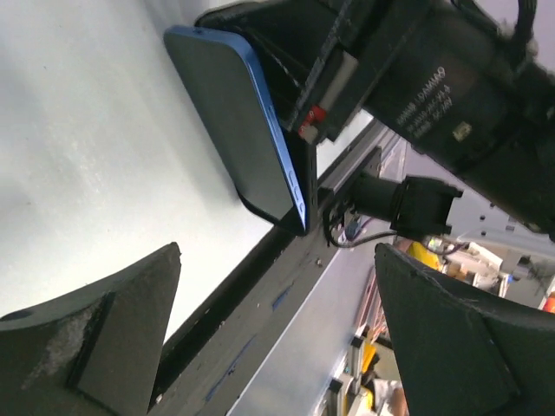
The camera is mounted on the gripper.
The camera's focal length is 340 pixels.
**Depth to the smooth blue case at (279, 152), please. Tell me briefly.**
188 millimeters from the camera.

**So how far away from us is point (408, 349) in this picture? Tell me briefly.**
Roughly 110 millimeters from the viewpoint.

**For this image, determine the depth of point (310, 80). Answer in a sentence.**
That's 159 millimeters.

